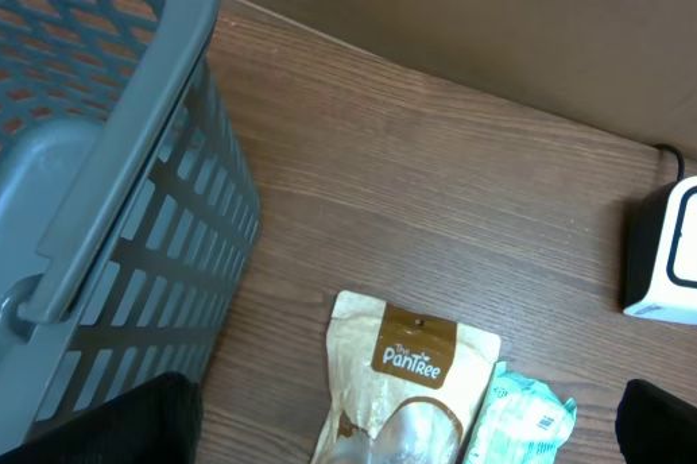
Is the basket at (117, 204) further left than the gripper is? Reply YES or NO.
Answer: YES
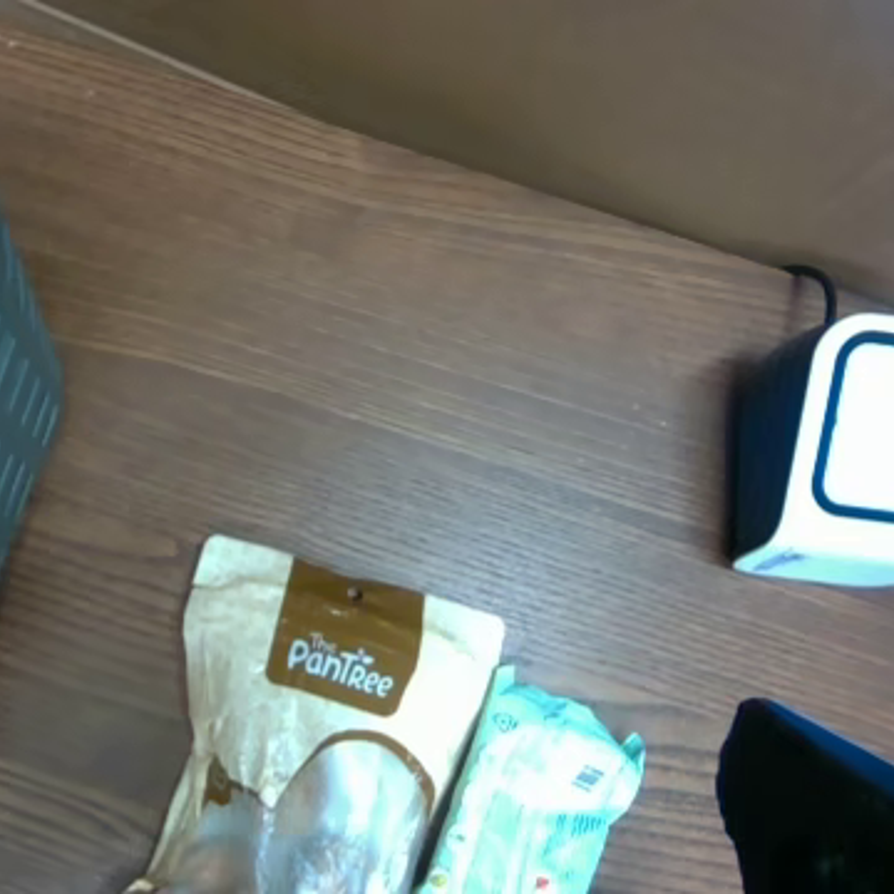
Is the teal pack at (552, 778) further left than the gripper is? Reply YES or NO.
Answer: NO
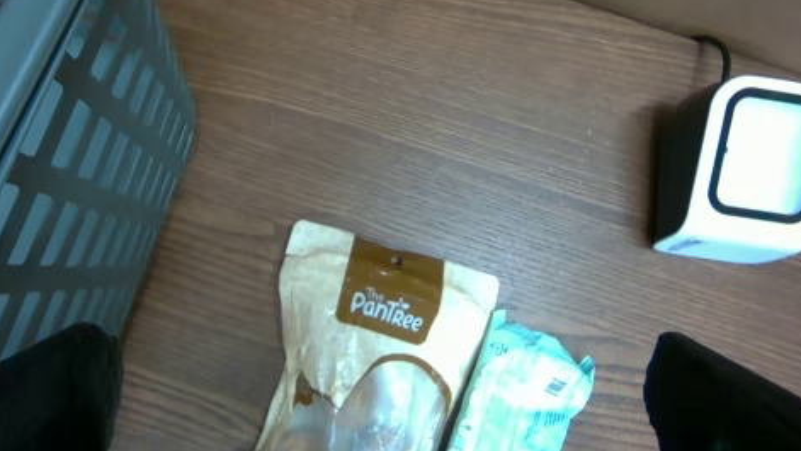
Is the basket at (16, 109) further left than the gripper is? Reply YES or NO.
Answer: YES
